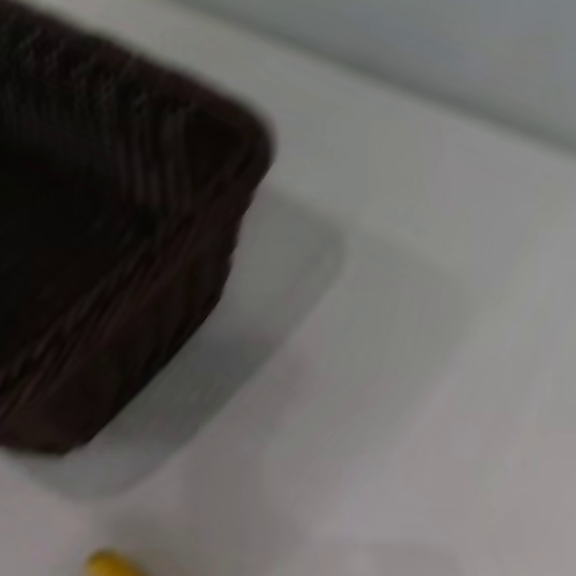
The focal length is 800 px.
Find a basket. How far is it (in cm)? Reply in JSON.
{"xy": [32, 214], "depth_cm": 44.1}
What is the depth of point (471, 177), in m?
0.47
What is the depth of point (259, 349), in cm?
39.6
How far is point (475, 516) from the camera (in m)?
0.34
